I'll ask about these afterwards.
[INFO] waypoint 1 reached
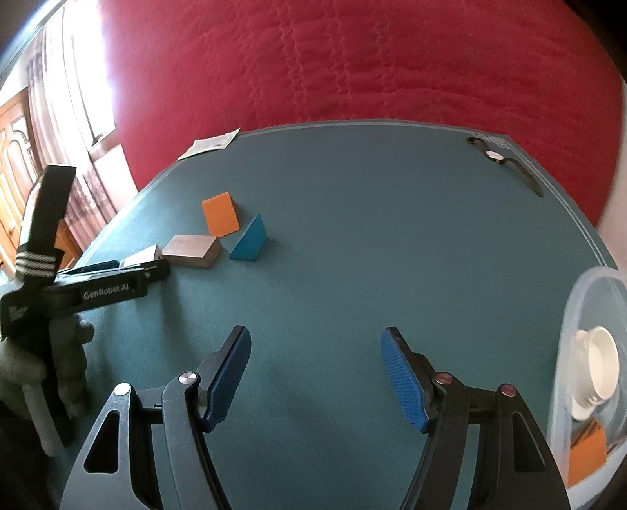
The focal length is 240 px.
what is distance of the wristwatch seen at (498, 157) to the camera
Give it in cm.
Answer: 25.8
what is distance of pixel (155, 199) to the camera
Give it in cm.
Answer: 33.6
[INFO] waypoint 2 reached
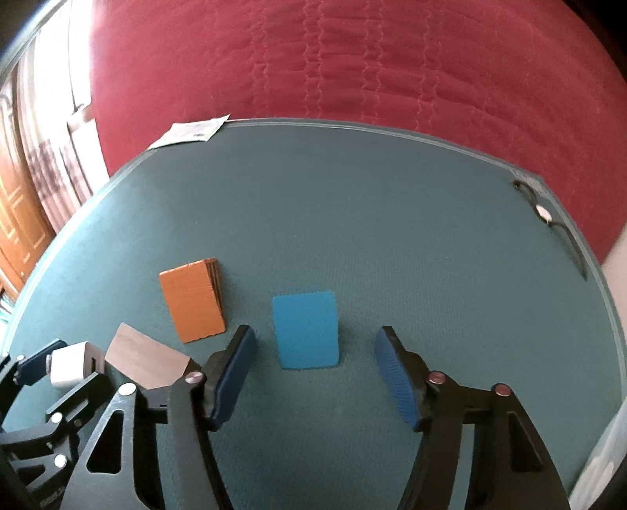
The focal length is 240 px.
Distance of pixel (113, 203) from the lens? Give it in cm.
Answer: 22.3
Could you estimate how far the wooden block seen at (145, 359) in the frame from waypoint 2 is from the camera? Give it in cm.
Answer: 9.7
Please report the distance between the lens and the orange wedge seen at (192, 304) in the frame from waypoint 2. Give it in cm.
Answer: 11.8
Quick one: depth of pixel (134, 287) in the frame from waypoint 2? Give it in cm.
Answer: 14.3
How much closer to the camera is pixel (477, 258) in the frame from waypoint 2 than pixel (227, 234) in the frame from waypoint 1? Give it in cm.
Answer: 6.0
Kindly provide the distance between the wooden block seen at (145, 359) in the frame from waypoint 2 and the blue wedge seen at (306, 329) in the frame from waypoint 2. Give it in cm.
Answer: 8.9
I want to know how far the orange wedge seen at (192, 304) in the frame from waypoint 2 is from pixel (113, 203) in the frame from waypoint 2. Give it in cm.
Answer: 24.1
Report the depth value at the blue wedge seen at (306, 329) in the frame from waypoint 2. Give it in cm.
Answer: 10.8
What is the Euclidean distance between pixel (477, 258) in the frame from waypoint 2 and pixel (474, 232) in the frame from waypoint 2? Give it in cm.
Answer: 3.4
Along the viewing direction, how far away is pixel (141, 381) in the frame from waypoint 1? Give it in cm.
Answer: 12.4
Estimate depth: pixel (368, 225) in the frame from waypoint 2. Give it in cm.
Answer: 18.2
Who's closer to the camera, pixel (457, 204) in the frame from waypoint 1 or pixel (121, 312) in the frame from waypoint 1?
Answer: pixel (121, 312) in the frame from waypoint 1
